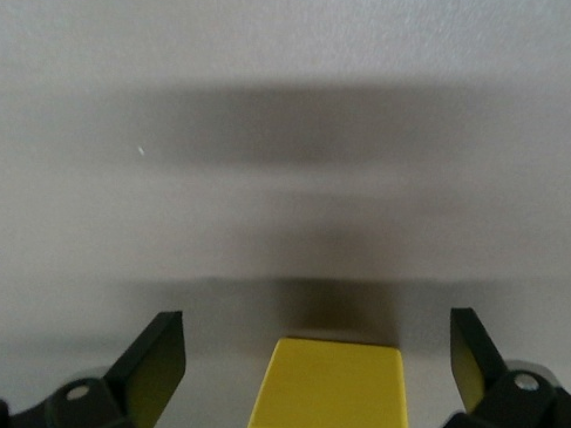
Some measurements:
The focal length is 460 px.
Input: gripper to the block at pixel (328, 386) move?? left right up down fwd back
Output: 0.2 in right, 0.8 in down, 0.3 in back
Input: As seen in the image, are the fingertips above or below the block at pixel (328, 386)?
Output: above
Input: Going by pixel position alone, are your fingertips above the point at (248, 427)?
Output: yes
